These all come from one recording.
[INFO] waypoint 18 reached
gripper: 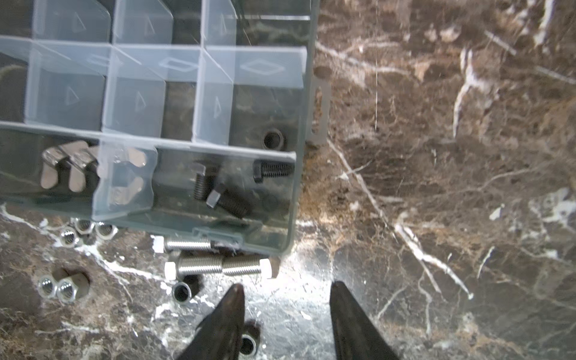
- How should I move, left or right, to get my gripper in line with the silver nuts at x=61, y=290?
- Left
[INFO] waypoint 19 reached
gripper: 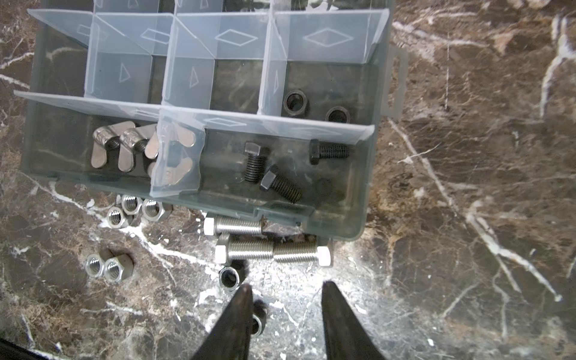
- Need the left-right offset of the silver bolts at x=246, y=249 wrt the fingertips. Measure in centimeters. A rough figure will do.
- Left: 3cm
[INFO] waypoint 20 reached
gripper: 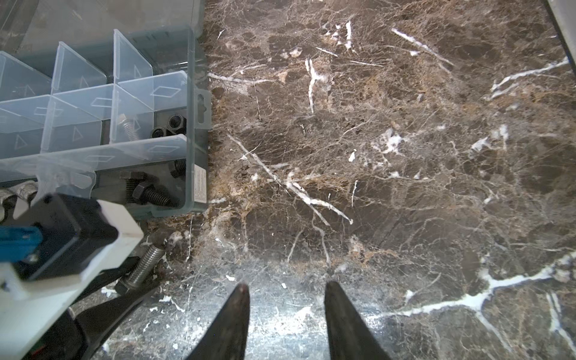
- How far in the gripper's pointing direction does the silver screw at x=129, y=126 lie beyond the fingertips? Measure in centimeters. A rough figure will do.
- 16cm
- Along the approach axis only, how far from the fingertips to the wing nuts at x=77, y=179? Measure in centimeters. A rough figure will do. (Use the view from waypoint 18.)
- 12cm
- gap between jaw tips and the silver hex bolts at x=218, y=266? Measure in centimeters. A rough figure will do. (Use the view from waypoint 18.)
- 11cm
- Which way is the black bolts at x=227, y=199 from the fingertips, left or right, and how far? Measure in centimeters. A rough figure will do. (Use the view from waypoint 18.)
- Left: 5cm
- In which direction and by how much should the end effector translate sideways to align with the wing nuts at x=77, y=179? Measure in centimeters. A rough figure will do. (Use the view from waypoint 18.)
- Left: 21cm
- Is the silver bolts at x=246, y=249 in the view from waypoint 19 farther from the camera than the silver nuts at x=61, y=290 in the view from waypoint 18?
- No
